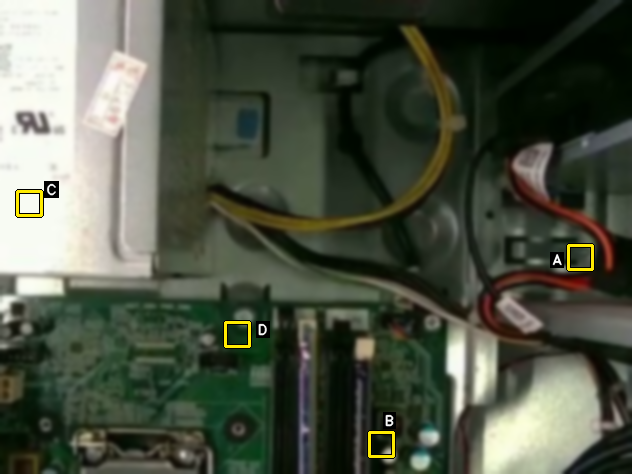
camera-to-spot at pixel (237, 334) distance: 10.7 inches
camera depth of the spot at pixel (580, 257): 11.4 inches
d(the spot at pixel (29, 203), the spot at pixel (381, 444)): 7.0 inches
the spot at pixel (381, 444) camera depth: 10.5 inches
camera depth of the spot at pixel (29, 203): 5.2 inches
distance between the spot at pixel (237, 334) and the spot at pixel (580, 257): 5.5 inches
